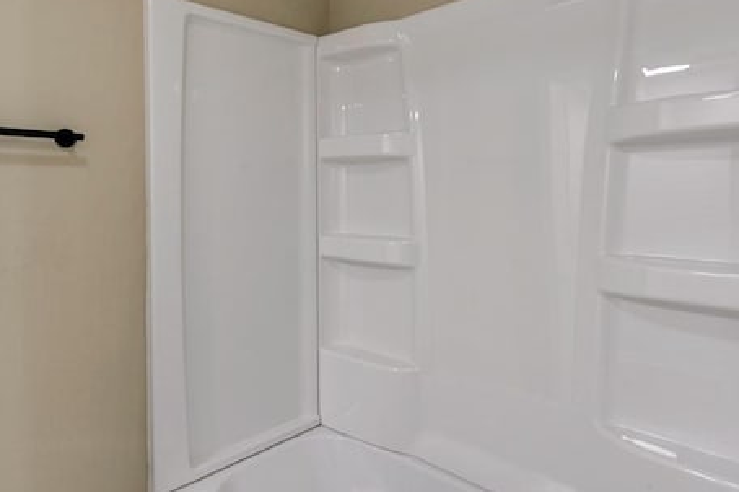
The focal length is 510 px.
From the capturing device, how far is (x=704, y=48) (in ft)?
3.80

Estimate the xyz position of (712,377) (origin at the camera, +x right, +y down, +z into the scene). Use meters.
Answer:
(0.76, 0.29, 1.17)

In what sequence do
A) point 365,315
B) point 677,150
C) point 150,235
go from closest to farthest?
1. point 677,150
2. point 150,235
3. point 365,315

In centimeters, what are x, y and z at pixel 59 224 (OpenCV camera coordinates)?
(-78, -6, 126)

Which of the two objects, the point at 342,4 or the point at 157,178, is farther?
the point at 342,4

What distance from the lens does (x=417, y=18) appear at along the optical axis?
1.65 meters

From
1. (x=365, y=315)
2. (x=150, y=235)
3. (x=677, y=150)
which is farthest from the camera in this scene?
(x=365, y=315)

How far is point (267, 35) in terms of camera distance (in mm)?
1710

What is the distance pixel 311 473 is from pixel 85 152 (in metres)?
1.25

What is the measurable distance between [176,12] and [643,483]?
1.72 meters

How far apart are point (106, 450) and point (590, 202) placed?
1.43 meters

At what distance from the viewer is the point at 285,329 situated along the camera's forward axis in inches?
70.9

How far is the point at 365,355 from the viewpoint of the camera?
1.80 meters

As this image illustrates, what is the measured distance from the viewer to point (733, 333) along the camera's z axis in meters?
1.13

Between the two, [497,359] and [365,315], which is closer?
[497,359]

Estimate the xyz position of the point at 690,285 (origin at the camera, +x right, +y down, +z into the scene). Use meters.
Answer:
(0.69, 0.09, 1.14)

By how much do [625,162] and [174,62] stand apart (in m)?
1.23

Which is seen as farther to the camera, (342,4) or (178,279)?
(342,4)

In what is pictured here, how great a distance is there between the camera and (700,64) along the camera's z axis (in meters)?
1.16

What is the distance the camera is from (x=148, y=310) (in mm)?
1431

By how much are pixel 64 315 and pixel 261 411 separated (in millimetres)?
719

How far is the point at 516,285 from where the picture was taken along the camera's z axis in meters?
1.47

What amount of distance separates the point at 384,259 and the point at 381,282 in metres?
0.11
